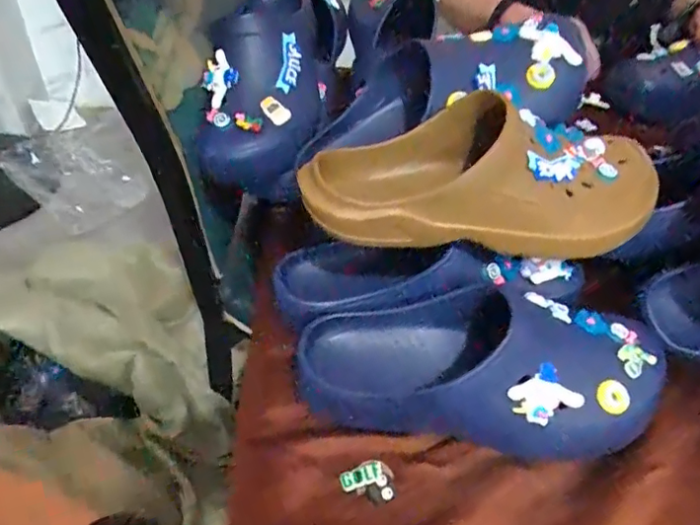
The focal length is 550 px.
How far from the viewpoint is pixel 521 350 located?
0.44 meters

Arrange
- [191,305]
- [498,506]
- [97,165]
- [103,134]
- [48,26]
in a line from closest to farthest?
[498,506] → [191,305] → [97,165] → [103,134] → [48,26]

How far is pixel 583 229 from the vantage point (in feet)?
1.43

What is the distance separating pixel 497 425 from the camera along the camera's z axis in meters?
0.43

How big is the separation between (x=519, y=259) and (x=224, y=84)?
325mm

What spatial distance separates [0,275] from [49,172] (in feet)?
1.07

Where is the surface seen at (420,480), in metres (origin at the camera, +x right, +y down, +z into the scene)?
(0.053, 0.163, 0.412)

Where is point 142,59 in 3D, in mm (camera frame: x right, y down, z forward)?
(-179, -175, 476)

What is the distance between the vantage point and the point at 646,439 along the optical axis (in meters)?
0.43

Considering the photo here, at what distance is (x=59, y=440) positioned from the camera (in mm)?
830

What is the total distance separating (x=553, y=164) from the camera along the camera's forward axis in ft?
1.38

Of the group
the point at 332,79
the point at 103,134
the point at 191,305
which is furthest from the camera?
the point at 103,134

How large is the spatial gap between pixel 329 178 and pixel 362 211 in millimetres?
56

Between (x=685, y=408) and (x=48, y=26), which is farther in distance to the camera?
(x=48, y=26)

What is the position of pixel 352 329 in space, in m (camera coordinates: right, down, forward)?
(0.003, 0.057, 0.473)

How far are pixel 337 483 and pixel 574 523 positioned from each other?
0.563 ft

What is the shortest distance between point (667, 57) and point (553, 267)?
0.53m

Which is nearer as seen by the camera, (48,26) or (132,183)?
(132,183)

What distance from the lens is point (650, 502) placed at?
0.41 m

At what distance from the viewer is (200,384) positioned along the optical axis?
86.6 cm

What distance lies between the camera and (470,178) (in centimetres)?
39.8

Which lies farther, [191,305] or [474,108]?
[191,305]

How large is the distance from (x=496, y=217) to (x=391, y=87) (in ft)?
0.64
